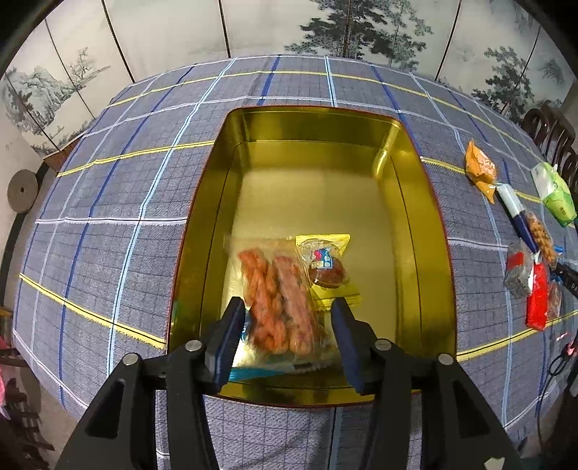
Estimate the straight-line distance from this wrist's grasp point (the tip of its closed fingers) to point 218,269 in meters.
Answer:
0.070

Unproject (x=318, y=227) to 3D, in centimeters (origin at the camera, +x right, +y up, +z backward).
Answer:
(2.6, 1.6, -18.7)

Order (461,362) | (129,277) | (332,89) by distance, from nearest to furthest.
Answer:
(461,362)
(129,277)
(332,89)

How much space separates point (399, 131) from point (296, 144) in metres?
0.112

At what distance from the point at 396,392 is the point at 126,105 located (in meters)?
0.599

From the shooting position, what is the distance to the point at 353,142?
0.219m

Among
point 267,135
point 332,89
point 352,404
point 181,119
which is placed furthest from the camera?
point 332,89

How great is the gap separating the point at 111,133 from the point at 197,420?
459 mm

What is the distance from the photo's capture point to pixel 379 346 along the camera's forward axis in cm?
7.5

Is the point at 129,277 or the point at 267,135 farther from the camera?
the point at 267,135

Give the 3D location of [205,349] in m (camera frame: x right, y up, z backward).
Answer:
(-0.032, -0.040, -0.075)

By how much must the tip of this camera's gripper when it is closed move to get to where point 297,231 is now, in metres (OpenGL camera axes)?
(0.008, 0.046, -0.055)

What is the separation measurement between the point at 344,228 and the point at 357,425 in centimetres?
16.4

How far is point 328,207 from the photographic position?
0.639 ft

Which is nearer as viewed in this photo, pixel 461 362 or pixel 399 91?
pixel 461 362

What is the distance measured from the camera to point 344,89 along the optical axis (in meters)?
0.288

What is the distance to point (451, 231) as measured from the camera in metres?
0.183

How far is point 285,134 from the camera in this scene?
0.218 metres

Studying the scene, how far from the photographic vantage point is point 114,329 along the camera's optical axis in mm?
151

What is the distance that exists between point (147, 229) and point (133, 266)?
0.041 metres

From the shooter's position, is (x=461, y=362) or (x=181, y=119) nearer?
(x=461, y=362)

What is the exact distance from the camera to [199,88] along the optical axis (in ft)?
1.008

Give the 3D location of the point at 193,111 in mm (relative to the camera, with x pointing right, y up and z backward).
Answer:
(-143, 202, -271)

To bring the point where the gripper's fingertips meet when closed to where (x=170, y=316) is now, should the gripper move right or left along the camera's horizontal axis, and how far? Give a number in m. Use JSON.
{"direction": "left", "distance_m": 0.067}

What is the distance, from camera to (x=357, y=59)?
1.185ft

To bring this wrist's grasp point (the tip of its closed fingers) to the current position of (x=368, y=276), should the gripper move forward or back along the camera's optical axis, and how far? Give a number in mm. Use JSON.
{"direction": "forward", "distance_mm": 39}

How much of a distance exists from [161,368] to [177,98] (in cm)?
41.5
